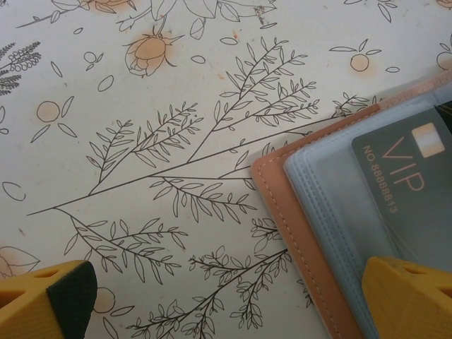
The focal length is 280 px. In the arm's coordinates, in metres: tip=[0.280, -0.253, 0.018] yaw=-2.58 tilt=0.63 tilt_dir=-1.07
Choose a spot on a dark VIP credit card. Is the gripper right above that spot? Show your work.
Dark VIP credit card: pixel (404, 157)
Where the gripper would land: (227, 267)
Error right in the image: about 0.063 m
Error up in the image: about 0.038 m
Image right, in the arm's axes = (cos(yaw), sin(yaw)) = (cos(-2.58), sin(-2.58)) = (-0.846, -0.533)
Image up, in the arm's axes = (-sin(yaw), cos(yaw)) = (0.533, -0.846)
Move = error right * image right + error up * image up = 0.063 * (-0.846, -0.533) + 0.038 * (0.533, -0.846) = (-0.033, -0.066) m
Goal = tip + move = (0.280, -0.253) + (-0.033, -0.066) = (0.247, -0.319) m
Length of the move = sqrt((-0.033)^2 + (-0.066)^2) = 0.074 m
Lined up (within 0.02 m)? 0.074 >= 0.02, so no
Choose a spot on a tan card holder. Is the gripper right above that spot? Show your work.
Tan card holder: pixel (267, 172)
Where the gripper would land: (227, 267)
Error right in the image: about 0.015 m
Error up in the image: about 0.035 m
Image right, in the arm's axes = (cos(yaw), sin(yaw)) = (cos(-2.58), sin(-2.58)) = (-0.846, -0.533)
Image up, in the arm's axes = (-sin(yaw), cos(yaw)) = (0.533, -0.846)
Move = error right * image right + error up * image up = 0.015 * (-0.846, -0.533) + 0.035 * (0.533, -0.846) = (0.006, -0.038) m
Goal = tip + move = (0.280, -0.253) + (0.006, -0.038) = (0.286, -0.291) m
Length of the move = sqrt(0.006^2 + (-0.038)^2) = 0.038 m
Lined up (within 0.02 m)? 0.038 >= 0.02, so no
